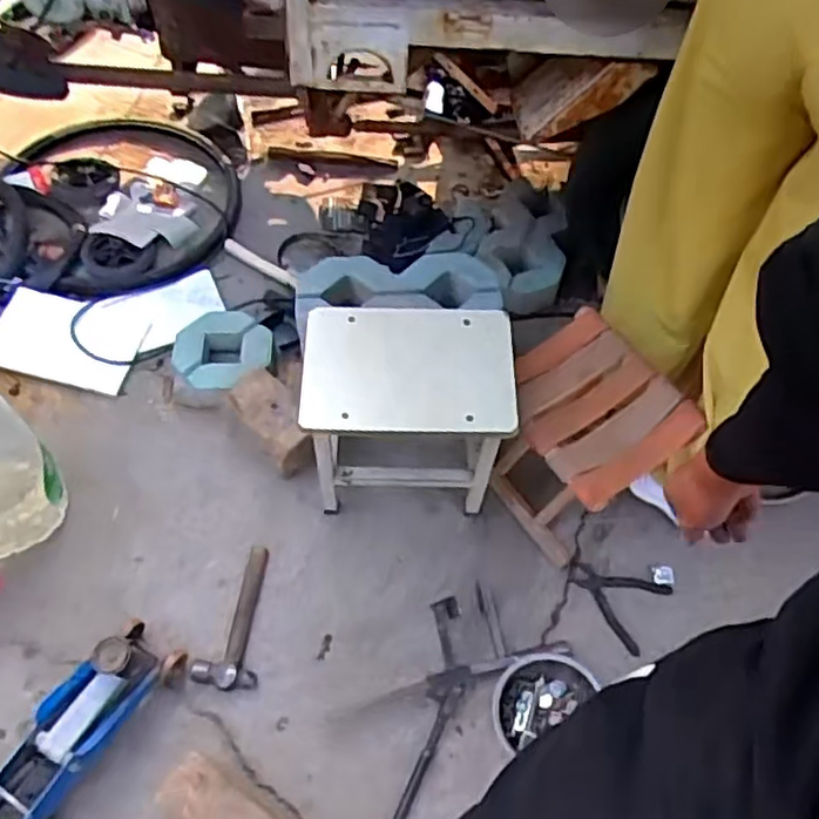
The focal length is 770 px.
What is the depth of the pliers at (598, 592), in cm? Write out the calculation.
Edge pixels: (574, 559), (639, 656)
Real size across the line of sight ≈ 21.3 cm
Size in pixels = √((639 − 574)² + (656 − 559)²) = 117 px
Distance from the camera = focal length × real size / size in pixels = 770 × 21.3 / 117 = 140.2 cm
